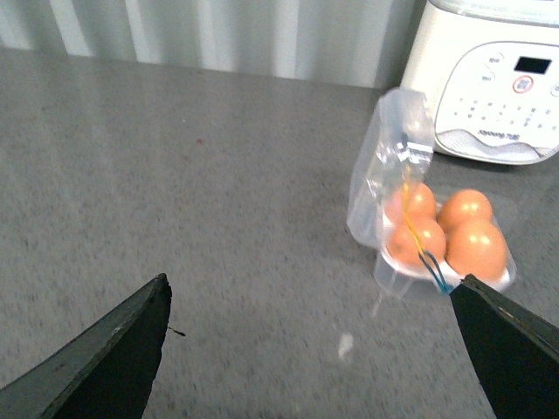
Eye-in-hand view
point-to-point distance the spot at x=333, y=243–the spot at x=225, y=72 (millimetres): 513
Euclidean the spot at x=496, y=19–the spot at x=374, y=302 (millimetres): 314
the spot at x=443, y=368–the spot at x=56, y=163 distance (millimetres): 436
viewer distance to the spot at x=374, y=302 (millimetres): 269
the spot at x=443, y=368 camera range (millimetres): 229
